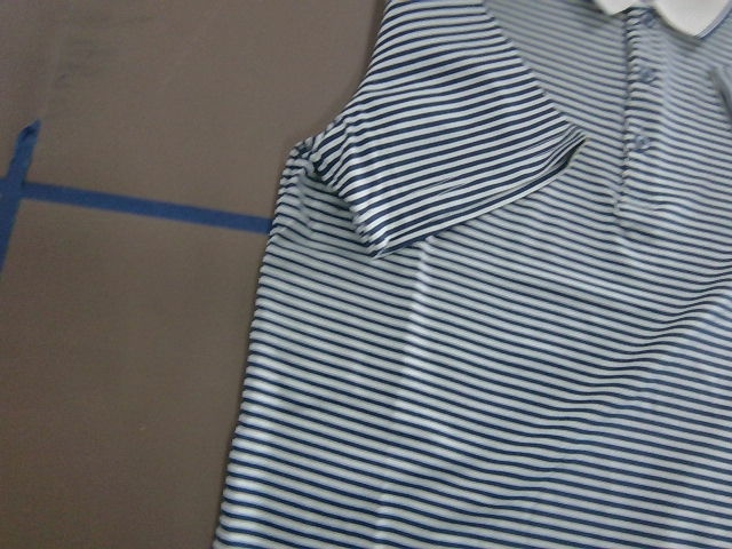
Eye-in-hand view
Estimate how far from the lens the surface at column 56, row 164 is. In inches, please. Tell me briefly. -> 10.4 inches from the camera.
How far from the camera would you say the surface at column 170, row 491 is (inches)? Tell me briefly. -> Close to 9.8 inches.
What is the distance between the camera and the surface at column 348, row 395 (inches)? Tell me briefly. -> Roughly 10.8 inches.
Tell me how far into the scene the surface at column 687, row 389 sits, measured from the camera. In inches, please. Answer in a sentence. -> That's 12.3 inches.
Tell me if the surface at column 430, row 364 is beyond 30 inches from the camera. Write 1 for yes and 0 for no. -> 0
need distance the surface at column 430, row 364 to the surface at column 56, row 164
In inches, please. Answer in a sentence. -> I'd say 8.5 inches.
